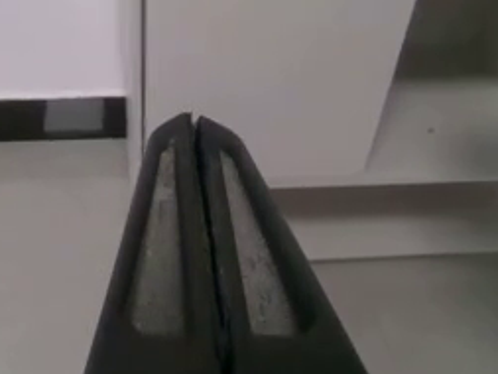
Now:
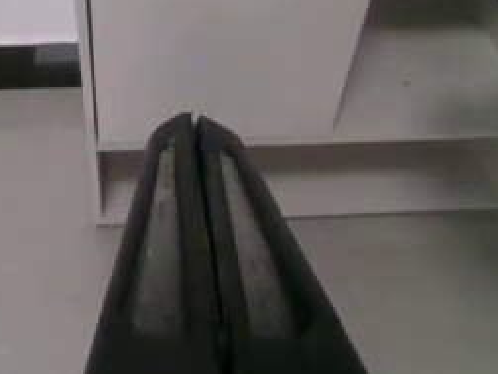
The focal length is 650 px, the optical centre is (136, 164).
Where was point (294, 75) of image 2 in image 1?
[330, 119]
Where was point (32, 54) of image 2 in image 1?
[75, 107]
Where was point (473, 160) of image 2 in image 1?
[496, 206]
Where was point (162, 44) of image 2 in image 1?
[209, 89]
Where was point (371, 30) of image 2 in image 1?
[399, 80]
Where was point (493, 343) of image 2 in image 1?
out of view
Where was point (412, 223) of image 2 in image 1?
[440, 266]
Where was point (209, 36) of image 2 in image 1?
[253, 81]
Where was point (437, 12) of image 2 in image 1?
[455, 66]
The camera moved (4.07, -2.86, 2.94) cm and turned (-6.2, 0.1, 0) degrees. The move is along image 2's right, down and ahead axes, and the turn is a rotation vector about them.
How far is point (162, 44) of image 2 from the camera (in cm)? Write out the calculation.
Same point in image 1: (209, 89)
Lens distortion: small
Without the rotation = (209, 89) rotated by (6.2, -0.1, 0) degrees = (209, 17)
Parallax in x = 209 - 162 = 47 px
Pixels from centre = 209 - 136 = 73 px
Depth = (focal length * move right - pixels from centre * move ahead) / parallax = (650 * 4.07 - 73 * 2.94) / 47 = (2645.5 - 214.62) / 47 = 2430.88 / 47 = 51.7 cm
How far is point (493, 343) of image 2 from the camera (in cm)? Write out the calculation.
Same point in image 1: out of view, so can't triangulate
Depth by eye: about 61.3 cm
